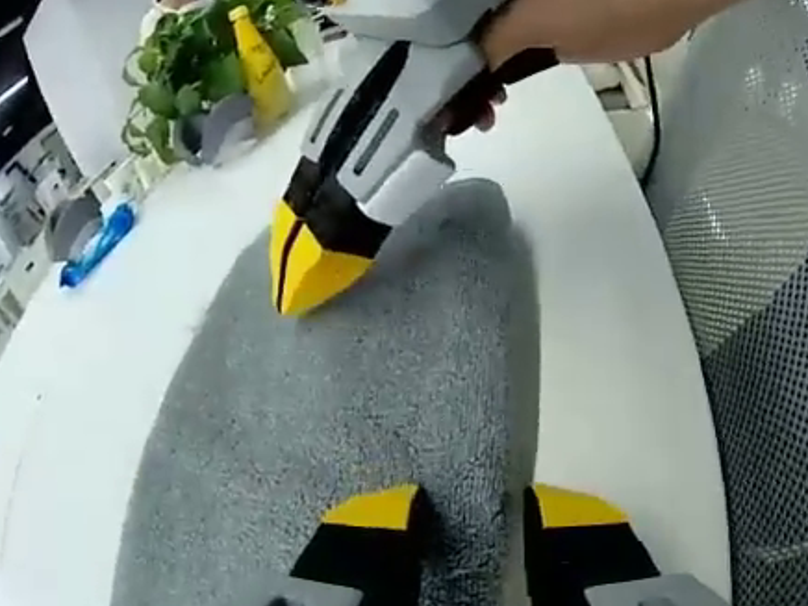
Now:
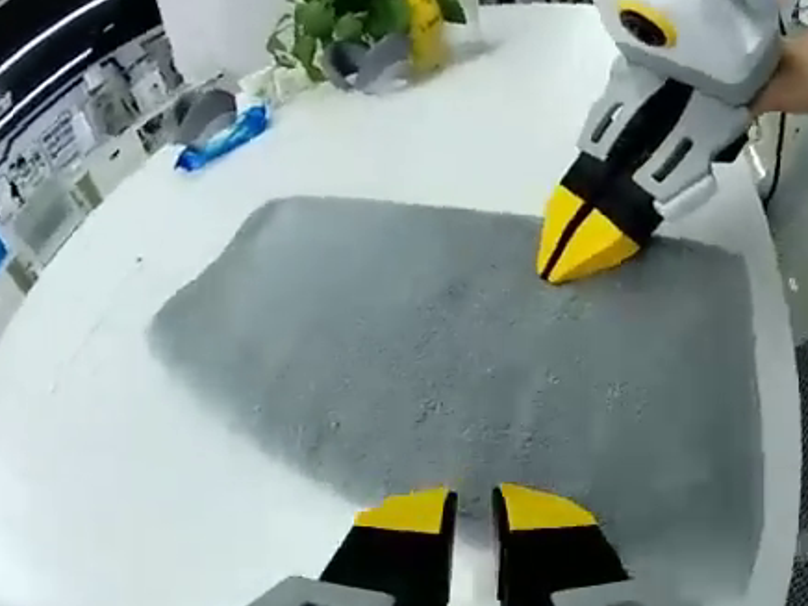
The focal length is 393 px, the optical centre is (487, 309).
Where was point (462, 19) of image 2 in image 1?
[302, 59]
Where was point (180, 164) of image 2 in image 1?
[63, 281]
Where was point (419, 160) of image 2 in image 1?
[244, 237]
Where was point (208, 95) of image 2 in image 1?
[74, 204]
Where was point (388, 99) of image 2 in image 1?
[238, 164]
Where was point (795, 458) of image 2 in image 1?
[716, 539]
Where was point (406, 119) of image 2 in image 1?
[242, 188]
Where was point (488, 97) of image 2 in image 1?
hidden
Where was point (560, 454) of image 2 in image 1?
out of view
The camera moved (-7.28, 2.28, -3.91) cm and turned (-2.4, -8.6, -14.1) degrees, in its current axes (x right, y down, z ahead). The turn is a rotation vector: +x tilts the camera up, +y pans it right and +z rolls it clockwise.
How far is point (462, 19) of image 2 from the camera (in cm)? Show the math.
Same point in image 1: (302, 59)
Lens distortion: too large to triangulate
Depth by eye ≈ 55.3 cm
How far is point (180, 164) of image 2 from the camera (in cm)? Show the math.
Same point in image 1: (63, 281)
Lens distortion: too large to triangulate
Depth by eye ≈ 45.3 cm
